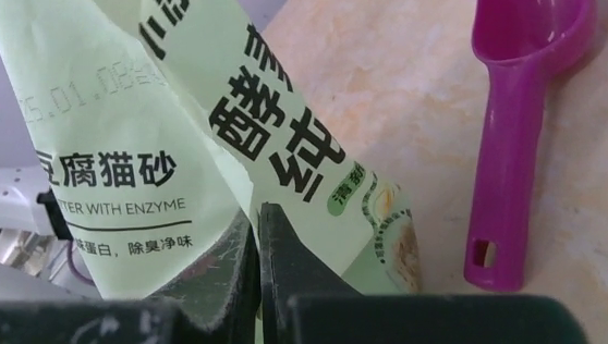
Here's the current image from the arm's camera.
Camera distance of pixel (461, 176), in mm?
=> Depth: 286 millimeters.
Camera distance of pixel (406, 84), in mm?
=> Depth: 370 millimeters.
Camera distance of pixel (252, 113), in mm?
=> Depth: 156 millimeters.
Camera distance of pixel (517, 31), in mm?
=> Depth: 273 millimeters.
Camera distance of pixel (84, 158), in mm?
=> Depth: 142 millimeters.
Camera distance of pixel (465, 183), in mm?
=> Depth: 282 millimeters.
